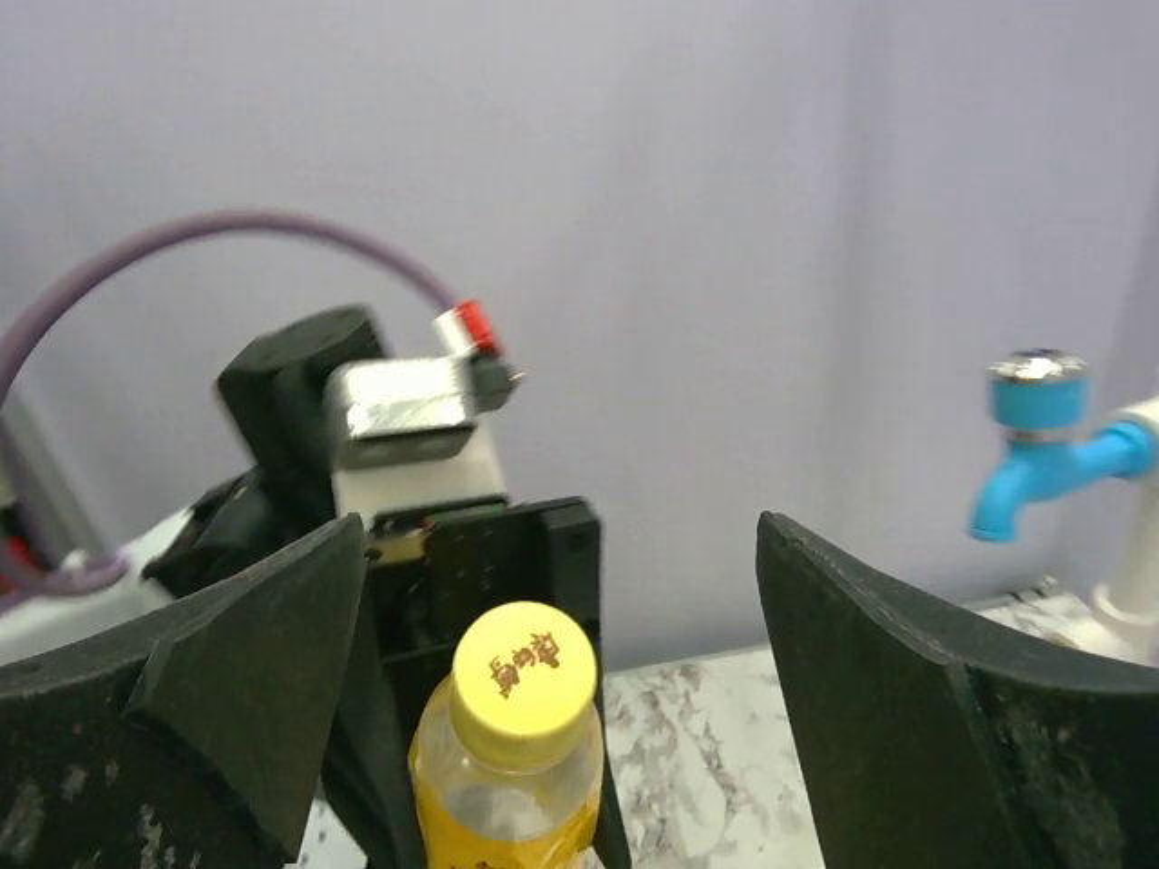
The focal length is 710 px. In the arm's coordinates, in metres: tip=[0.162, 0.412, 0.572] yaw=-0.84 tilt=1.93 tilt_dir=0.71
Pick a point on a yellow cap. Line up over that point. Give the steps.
Yellow cap: pixel (526, 659)
Spot straight below the gripper: (565, 609)
Offset right in the picture ~ -0.008 m
Offset up in the picture ~ -0.012 m
Picture right, in the arm's axes = (cos(yaw), sin(yaw)) = (cos(-0.84), sin(-0.84)) = (0.667, -0.745)
Picture up, in the arm's axes = (-sin(yaw), cos(yaw)) = (0.745, 0.667)
Move = offset right * picture right + offset up * picture up = -0.008 * (0.667, -0.745) + (-0.012) * (0.745, 0.667) = (-0.014, -0.002) m
New position = tip + move = (0.162, 0.412) + (-0.014, -0.002) = (0.148, 0.410) m
Distance to move = sqrt((-0.014)**2 + (-0.002)**2) = 0.014 m
Already lined up (within 0.02 m)? 0.014 < 0.02, so yes
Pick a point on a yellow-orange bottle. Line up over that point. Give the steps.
Yellow-orange bottle: pixel (509, 737)
Spot straight below the gripper: (565, 609)
Offset right in the picture ~ -0.011 m
Offset up in the picture ~ -0.025 m
Picture right, in the arm's axes = (cos(yaw), sin(yaw)) = (cos(-0.84), sin(-0.84)) = (0.667, -0.745)
Picture up, in the arm's axes = (-sin(yaw), cos(yaw)) = (0.745, 0.667)
Move = offset right * picture right + offset up * picture up = -0.011 * (0.667, -0.745) + (-0.025) * (0.745, 0.667) = (-0.026, -0.008) m
New position = tip + move = (0.162, 0.412) + (-0.026, -0.008) = (0.136, 0.404) m
Distance to move = sqrt((-0.026)**2 + (-0.008)**2) = 0.027 m
Already lined up (within 0.02 m)? 0.027 >= 0.02, so no
